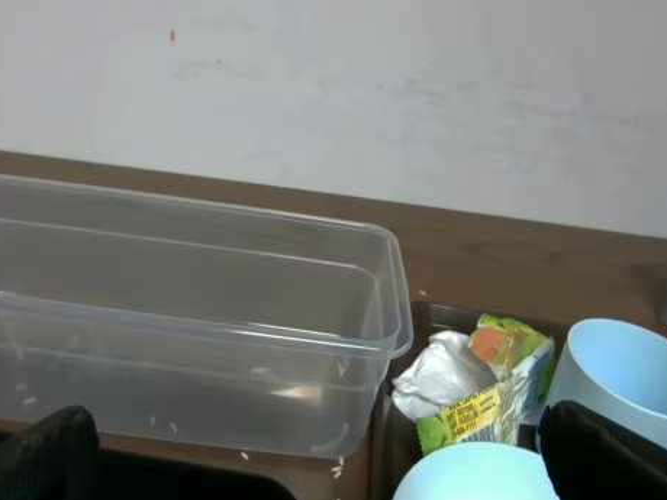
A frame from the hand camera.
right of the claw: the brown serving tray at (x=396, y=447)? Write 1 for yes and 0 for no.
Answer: 1
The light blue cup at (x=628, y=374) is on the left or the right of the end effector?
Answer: To center on the light blue cup at (x=628, y=374), the arm must translate right.
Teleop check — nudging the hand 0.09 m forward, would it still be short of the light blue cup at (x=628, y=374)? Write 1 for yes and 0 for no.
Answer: 1
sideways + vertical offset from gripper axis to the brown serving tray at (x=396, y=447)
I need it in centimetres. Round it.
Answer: To center the brown serving tray at (x=396, y=447) on the tool axis, the gripper moves 5 cm to the right and 16 cm down.
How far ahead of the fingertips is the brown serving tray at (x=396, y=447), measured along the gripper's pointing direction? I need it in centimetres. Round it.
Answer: Along the tool axis, the brown serving tray at (x=396, y=447) sits beyond the tool tip by 14 cm.
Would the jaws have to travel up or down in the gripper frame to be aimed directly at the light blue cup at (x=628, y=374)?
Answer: For pointing at the light blue cup at (x=628, y=374), the required vertical shift in gripper coordinates is down.
